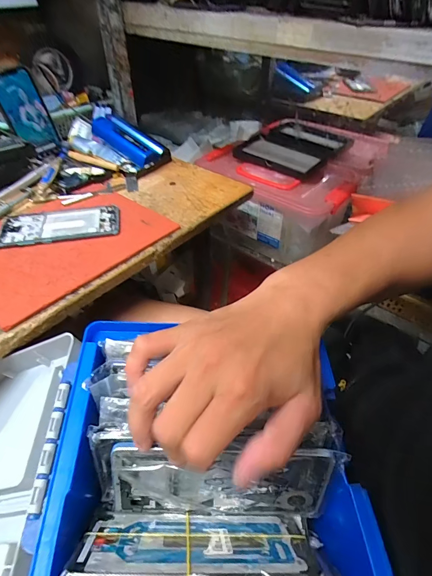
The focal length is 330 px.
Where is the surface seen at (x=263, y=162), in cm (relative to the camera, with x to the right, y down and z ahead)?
(9.6, -25.1, 66.1)

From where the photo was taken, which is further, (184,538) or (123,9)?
(123,9)

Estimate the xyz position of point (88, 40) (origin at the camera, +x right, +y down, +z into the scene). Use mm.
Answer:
(-241, -466, 621)

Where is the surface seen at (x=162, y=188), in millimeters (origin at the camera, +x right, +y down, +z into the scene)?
(-89, -166, 550)

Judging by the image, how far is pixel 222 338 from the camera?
21.2cm

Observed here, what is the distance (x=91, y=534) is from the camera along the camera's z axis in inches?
9.12

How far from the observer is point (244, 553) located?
8.72 inches

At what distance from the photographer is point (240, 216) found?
2.203ft

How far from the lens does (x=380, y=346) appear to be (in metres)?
0.485

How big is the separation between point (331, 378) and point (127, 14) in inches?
23.72

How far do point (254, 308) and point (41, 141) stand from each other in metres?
0.545

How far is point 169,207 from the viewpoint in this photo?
0.512m

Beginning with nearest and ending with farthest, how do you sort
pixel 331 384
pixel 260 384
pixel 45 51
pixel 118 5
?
pixel 260 384, pixel 331 384, pixel 118 5, pixel 45 51

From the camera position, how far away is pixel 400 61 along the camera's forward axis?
34.1 centimetres

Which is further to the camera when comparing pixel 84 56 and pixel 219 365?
pixel 84 56

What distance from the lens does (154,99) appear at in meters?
1.055

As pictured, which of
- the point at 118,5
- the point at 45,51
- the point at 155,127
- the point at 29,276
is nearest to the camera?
the point at 29,276

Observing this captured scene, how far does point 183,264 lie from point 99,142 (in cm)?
51.8

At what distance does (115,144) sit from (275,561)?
1.996 ft

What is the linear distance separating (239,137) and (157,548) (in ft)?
2.516

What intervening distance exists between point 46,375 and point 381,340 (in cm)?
45.7

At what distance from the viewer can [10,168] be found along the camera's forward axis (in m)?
0.508

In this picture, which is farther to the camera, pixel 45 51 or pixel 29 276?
pixel 45 51
